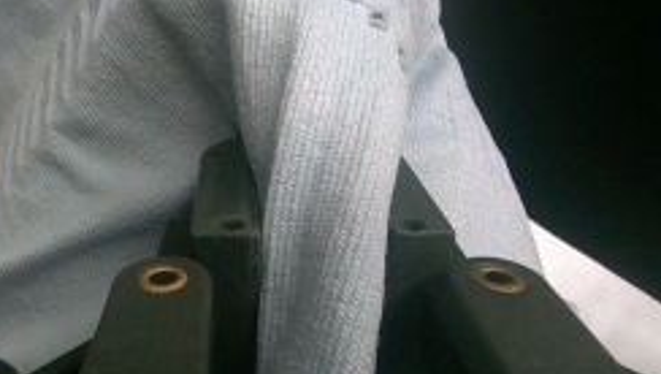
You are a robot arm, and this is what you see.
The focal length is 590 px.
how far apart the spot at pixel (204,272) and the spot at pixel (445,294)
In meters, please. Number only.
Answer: 0.029
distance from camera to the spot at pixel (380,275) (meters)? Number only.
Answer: 0.077
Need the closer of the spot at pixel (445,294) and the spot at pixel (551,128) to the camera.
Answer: spot at pixel (445,294)
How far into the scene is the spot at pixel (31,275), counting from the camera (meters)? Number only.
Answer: 0.103
